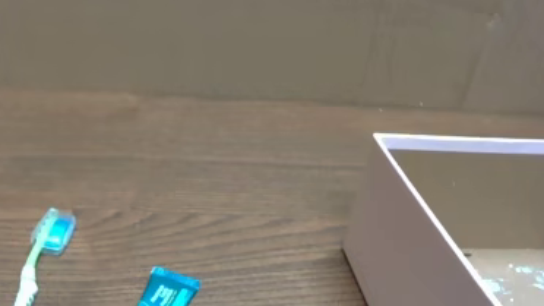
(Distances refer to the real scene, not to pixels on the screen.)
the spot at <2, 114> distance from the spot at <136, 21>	7.4 in
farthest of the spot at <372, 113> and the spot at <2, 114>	the spot at <372, 113>
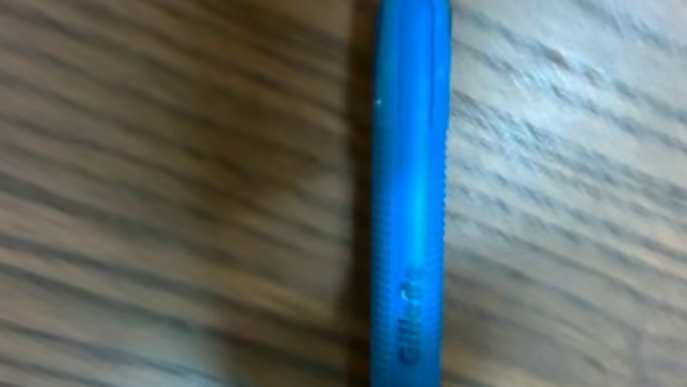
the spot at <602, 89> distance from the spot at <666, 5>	0.6 in
